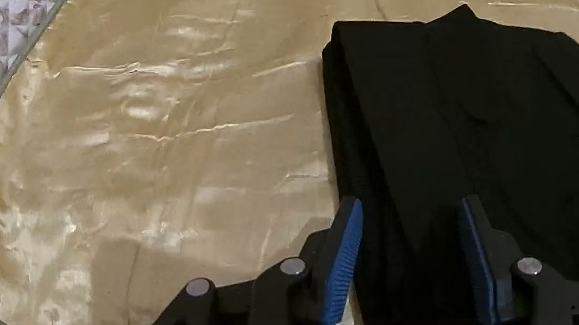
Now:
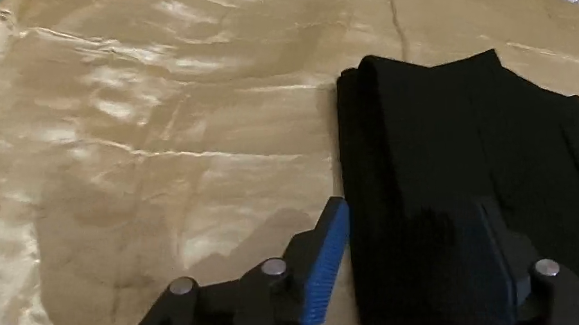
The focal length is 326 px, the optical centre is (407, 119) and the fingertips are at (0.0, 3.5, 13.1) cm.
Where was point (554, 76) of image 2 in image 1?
[538, 21]
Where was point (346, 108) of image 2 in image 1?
[328, 71]
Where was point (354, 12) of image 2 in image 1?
[338, 4]
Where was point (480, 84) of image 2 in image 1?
[452, 34]
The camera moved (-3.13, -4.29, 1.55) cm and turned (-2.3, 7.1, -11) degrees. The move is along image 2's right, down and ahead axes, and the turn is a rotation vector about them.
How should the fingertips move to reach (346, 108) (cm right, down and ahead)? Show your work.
In image 1: (328, 71)
Lens distortion: small
Without the rotation = (328, 71) rotated by (2.3, -7.1, 11) degrees = (296, 37)
Shift in y = 37 - 108 = -71 px
Pixels from centre = 37 - 119 = -82 px
Depth = (focal length × move down - pixels from centre × move ahead) / shift = (326 × (-4.29) - (-82) × 1.55) / (-71) = (-1398.54 - (-127.1)) / (-71) = -1271.44 / (-71) = 17.9 cm
Right of the camera = (x - centre x) × depth / focal length = (346 - 407) × 17.9 / 326 = -3.3 cm
Down from the camera = (y - centre y) × depth / focal length = (108 - 119) × 17.9 / 326 = -0.6 cm
From the fingertips = (right, down, depth) - fingertips = (-3.3, -0.6, 17.9) - (0.0, 3.5, 13.1) = (-3.3, -4.1, 4.8) cm
Is that point where the fingertips would close? no
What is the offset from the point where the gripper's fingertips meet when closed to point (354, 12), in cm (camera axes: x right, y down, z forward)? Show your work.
In image 1: (338, 4)
Lens distortion: too large to triangulate
Depth ≈ 25.7 cm
Right of the camera ≈ -4.4 cm
Down from the camera ≈ -8.8 cm
From the fingertips = (right, down, depth) - fingertips = (-4.4, -8.8, 25.7) - (0.0, 3.5, 13.1) = (-4.4, -12.3, 12.6) cm
Is that point where the fingertips would close? no
